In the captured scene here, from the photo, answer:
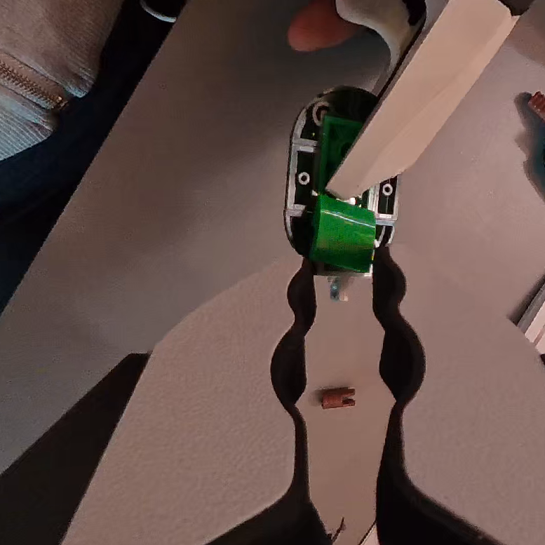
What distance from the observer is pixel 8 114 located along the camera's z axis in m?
0.250

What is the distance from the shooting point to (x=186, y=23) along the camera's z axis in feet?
0.672

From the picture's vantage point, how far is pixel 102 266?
8.51 inches

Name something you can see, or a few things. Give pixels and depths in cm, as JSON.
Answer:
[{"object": "grey table", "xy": [189, 154], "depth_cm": 21.3}]

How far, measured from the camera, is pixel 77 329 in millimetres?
219
